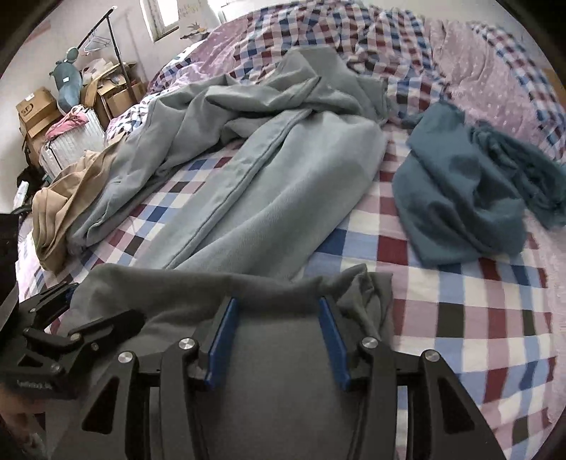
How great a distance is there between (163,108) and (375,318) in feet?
1.215

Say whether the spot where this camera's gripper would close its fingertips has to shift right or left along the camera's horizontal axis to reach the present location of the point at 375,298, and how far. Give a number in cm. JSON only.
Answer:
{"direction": "right", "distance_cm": 5.4}

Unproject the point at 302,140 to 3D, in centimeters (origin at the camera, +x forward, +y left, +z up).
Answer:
(23.4, -2.7, 12.3)

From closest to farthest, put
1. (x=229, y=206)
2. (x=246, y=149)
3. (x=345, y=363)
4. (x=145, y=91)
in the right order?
(x=345, y=363)
(x=229, y=206)
(x=246, y=149)
(x=145, y=91)

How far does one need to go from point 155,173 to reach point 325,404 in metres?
0.324

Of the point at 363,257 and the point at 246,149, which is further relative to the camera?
the point at 246,149

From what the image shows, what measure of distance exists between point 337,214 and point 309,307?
7.7 centimetres

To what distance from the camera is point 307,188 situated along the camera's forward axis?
0.150 meters

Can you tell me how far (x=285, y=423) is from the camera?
0.077 metres

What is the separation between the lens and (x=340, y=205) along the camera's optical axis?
16.4 centimetres

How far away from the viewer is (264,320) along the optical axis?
11.8 cm

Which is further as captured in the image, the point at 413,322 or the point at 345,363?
the point at 413,322

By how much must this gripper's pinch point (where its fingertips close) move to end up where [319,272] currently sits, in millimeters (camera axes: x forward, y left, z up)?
(14, -26, 18)

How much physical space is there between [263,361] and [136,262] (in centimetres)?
15.8

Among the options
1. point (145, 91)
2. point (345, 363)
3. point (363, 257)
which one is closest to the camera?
point (345, 363)

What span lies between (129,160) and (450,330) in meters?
0.425

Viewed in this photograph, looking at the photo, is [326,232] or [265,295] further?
[326,232]

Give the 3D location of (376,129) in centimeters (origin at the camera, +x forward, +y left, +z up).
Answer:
(22.3, -12.1, 14.4)

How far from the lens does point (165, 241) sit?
0.594 ft

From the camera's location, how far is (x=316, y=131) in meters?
0.236

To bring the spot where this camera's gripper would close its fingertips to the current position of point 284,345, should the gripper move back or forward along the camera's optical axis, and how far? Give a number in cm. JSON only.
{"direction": "back", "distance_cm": 2.4}

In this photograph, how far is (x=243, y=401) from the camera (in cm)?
8.5

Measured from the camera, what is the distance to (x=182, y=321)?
11.8 cm

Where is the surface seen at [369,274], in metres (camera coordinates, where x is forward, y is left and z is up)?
(0.122, -0.054, -0.018)

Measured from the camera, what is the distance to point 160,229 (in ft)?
0.682

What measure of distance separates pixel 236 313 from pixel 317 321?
0.045 m

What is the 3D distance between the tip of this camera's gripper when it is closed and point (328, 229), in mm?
66
